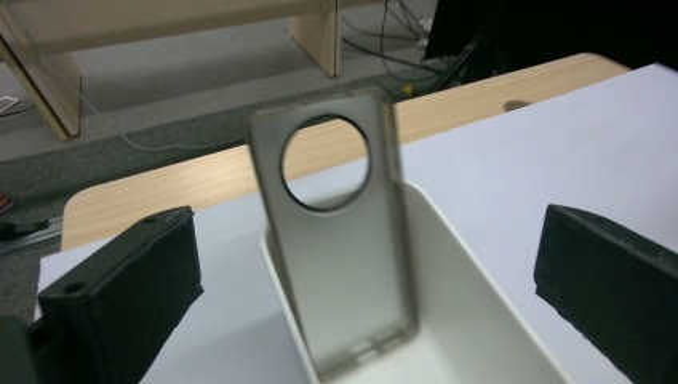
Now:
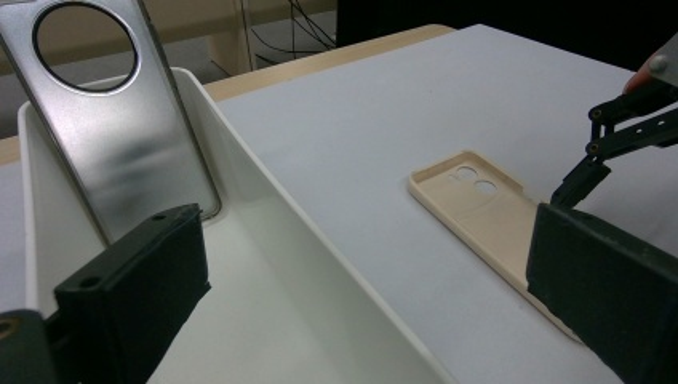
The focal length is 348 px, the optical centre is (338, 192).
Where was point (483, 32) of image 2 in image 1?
[663, 77]
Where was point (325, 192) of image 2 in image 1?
[520, 312]
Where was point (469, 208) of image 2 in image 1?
out of view
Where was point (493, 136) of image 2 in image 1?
out of view
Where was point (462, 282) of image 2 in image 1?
out of view
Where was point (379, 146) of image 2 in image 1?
hidden
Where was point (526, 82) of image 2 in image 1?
out of view
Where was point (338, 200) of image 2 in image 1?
[537, 327]
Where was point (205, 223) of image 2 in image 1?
[397, 342]
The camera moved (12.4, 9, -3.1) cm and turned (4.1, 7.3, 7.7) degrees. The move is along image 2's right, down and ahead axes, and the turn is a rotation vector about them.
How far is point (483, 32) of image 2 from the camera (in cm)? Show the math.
In image 1: (663, 77)
Lens distortion: small
Without the rotation = (663, 77) rotated by (-4.1, -7.3, -7.7) degrees = (569, 79)
Disparity in x = 569 - 483 = 86 px
Pixels from centre = 569 - 338 = 231 px
Depth = (focal length × move right - pixels from centre × move ahead) / disparity = (348 × 12.4 - 231 × (-3.1)) / 86 = (4315.2 - (-716.1)) / 86 = 5031.3 / 86 = 58.5 cm
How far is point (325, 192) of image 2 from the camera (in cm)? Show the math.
In image 1: (520, 312)
Lens distortion: small
Without the rotation = (520, 312) rotated by (-4.1, -7.3, -7.7) degrees = (486, 311)
Disparity in x = 486 - 325 = 161 px
Pixels from centre = 486 - 338 = 148 px
Depth = (focal length × move right - pixels from centre × move ahead) / disparity = (348 × 12.4 - 148 × (-3.1)) / 161 = (4315.2 - (-458.8)) / 161 = 4774 / 161 = 29.7 cm
